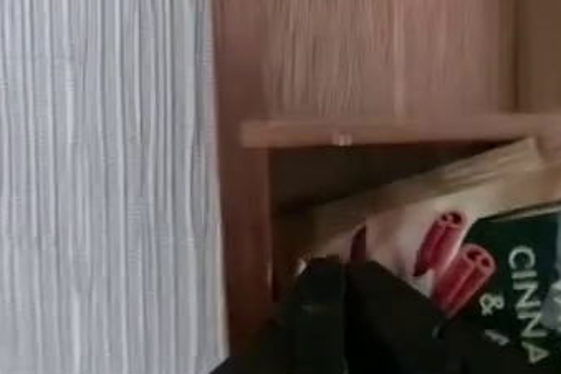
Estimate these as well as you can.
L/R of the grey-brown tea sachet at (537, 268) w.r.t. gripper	right
